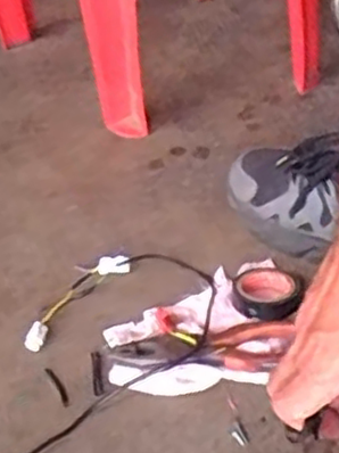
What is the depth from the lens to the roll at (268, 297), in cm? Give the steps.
Edges: (232, 292), (304, 292)
Actual span across the line of sight ≈ 6.1 cm
Span in the image = 304 − 232 = 72 px
Focal length ≈ 760 px
Distance from the camera = focal length × actual span ÷ span in the image = 760 × 6.1 ÷ 72 = 64.4 cm
